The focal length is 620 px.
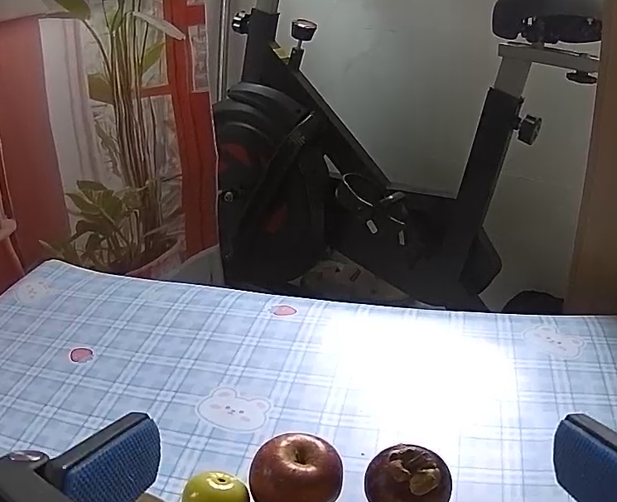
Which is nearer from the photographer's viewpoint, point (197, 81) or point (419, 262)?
point (419, 262)

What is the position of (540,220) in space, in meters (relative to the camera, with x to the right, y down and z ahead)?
(0.485, -0.066, 1.245)

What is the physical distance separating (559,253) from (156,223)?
852 millimetres

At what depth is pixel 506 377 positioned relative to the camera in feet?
1.70

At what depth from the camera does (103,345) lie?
572 millimetres

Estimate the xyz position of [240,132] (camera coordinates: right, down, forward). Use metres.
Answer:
(-0.150, -0.259, 1.349)

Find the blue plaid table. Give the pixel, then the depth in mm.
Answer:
(441, 367), 536 mm

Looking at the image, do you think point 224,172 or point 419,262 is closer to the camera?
point 419,262

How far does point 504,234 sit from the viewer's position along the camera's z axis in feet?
4.30

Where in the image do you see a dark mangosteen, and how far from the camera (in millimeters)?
(408, 483), 364 millimeters

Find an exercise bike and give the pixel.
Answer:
(359, 168)

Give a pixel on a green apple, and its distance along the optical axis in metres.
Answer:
(215,499), 0.369 metres

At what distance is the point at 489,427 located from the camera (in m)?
0.46

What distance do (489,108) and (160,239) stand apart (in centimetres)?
72.9

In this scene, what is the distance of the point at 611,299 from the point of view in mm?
639

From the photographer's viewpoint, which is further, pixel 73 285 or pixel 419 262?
pixel 419 262

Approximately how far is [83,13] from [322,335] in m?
0.79

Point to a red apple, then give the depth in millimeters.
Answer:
[296,475], 374 millimeters

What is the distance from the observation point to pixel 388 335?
58.6 centimetres

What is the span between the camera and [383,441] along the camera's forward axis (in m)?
0.45

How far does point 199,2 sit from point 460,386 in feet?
3.29

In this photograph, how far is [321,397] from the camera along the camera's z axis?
1.640 feet
